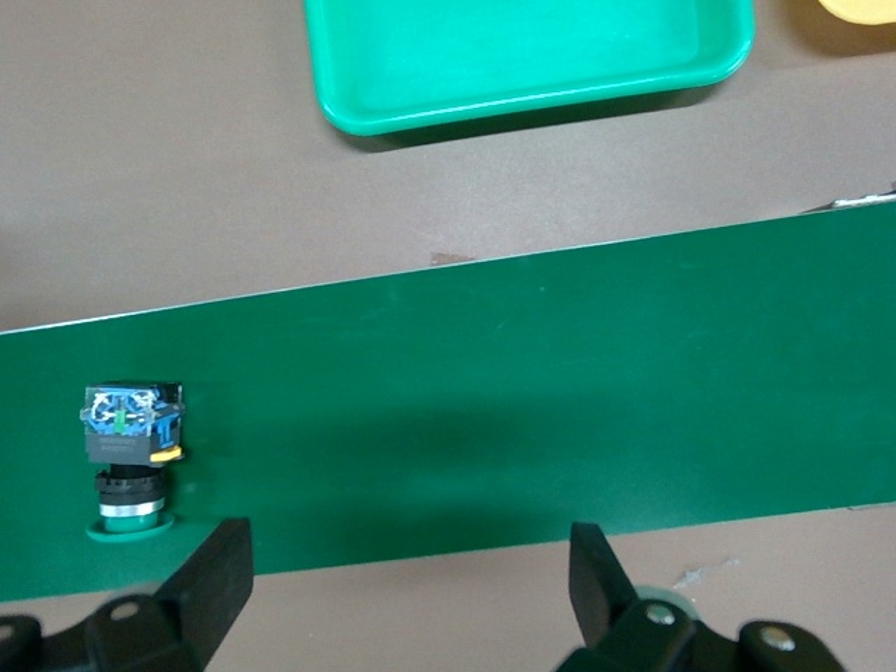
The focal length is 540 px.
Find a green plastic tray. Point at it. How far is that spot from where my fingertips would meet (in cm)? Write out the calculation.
Where the fingertips would meet: pixel (415, 535), depth ~ 16.4 cm
Green plastic tray: pixel (399, 63), depth ~ 33.8 cm
Ahead = object depth - fingertip depth = 33.8 - 16.4 = 17.4 cm
Right of the fingertips ~ -2.2 cm
Down from the fingertips ~ -23.2 cm
Distance = sqrt(ahead**2 + right**2 + down**2) = sqrt(17.4**2 + (-2.2)**2 + (-23.2)**2) = 29.1 cm
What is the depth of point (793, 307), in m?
0.266
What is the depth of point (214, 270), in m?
0.355
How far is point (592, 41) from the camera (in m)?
0.330
